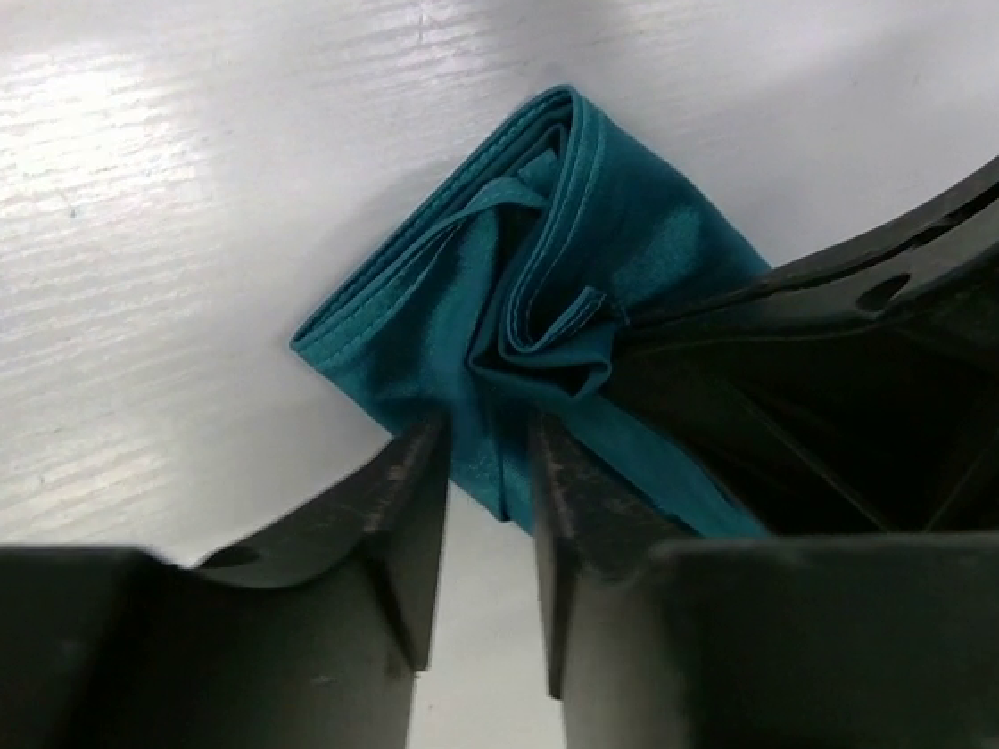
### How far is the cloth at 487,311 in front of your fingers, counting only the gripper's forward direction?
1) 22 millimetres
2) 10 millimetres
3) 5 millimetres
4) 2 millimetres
1

